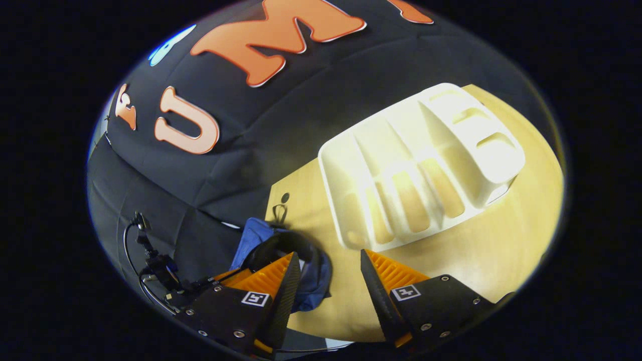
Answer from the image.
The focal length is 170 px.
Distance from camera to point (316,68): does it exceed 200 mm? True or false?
true
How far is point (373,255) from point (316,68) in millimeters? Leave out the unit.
445
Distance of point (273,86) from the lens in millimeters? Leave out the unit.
340
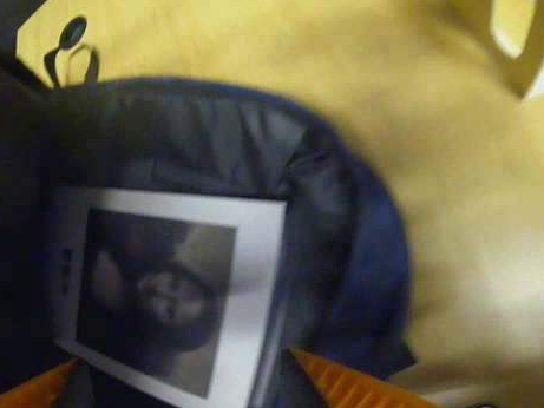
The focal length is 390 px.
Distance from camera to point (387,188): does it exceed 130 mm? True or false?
true
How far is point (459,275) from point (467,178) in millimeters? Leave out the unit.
68
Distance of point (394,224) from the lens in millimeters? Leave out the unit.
222
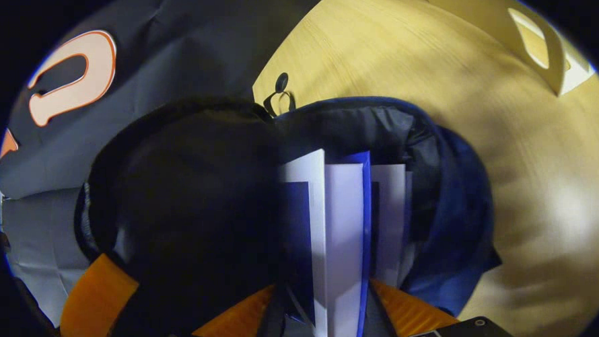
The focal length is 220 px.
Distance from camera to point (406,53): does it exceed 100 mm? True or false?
true
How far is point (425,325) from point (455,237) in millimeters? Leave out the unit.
104
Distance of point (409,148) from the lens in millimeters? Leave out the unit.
180
